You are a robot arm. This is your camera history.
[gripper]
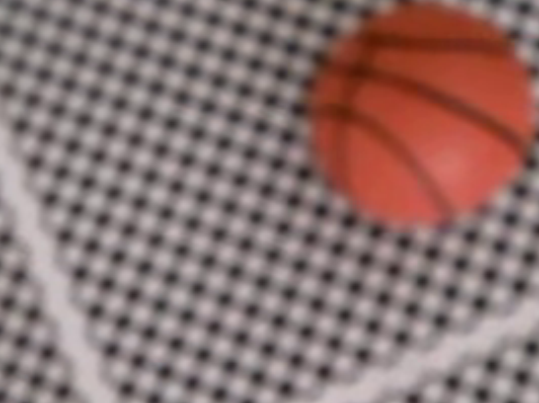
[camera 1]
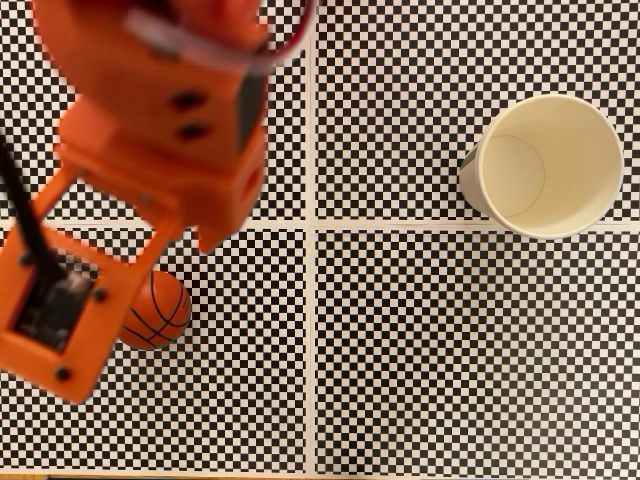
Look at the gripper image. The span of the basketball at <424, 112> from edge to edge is five centimetres.
